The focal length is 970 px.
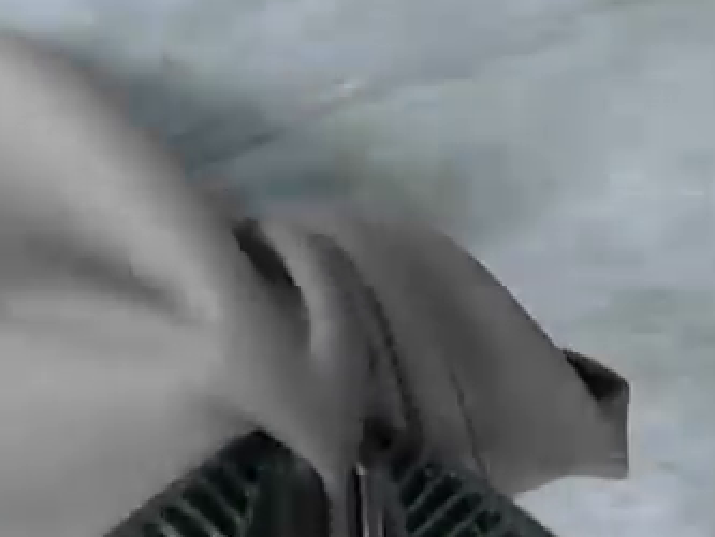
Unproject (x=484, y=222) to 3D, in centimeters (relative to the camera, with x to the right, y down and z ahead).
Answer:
(3.2, -1.2, 24.5)

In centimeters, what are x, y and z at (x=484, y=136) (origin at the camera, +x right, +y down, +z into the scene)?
(3.1, -3.2, 24.0)

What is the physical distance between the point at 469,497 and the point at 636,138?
14.9 centimetres

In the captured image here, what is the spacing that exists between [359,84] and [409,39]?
1.6cm

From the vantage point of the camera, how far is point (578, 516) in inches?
10.26

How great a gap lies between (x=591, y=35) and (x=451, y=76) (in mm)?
34

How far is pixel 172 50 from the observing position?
0.795 ft

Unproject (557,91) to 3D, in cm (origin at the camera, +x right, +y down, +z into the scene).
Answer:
(4.8, -4.3, 23.6)

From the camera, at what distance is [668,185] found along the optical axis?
23.8 centimetres

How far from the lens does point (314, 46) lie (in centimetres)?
23.9

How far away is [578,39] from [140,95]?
0.108 metres

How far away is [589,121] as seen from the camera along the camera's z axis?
237 millimetres

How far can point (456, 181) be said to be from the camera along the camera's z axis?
0.797ft

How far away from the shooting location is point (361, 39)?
0.779 feet

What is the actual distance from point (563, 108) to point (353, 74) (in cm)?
5.2

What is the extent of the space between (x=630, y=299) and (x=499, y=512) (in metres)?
0.150

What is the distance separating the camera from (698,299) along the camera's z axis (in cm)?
24.4

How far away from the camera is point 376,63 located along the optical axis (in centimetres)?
23.8
